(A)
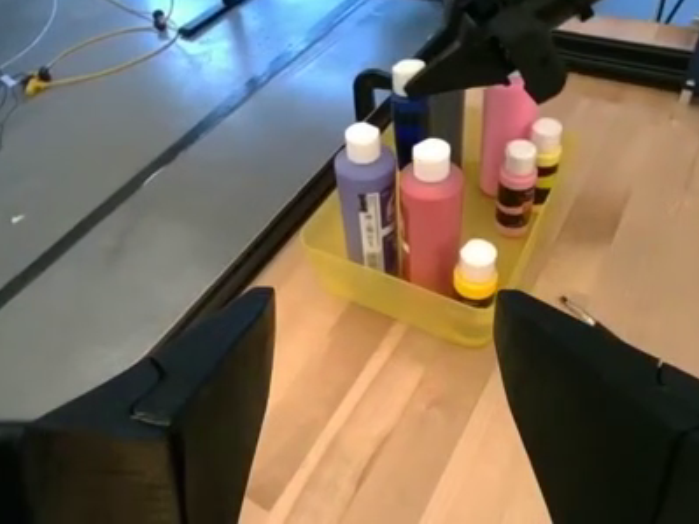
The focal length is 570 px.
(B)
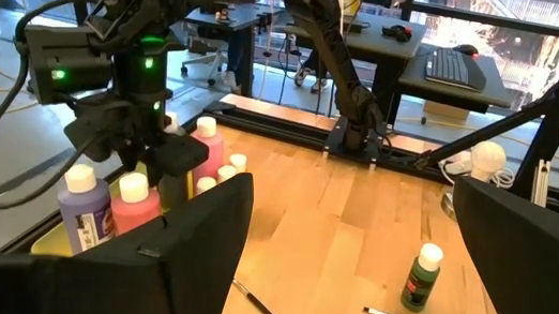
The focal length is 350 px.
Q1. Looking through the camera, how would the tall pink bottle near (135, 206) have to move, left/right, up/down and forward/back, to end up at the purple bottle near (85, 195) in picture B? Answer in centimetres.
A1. left: 5.9, up: 1.1, forward: 0.5

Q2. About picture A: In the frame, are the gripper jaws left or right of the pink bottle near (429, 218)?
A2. left

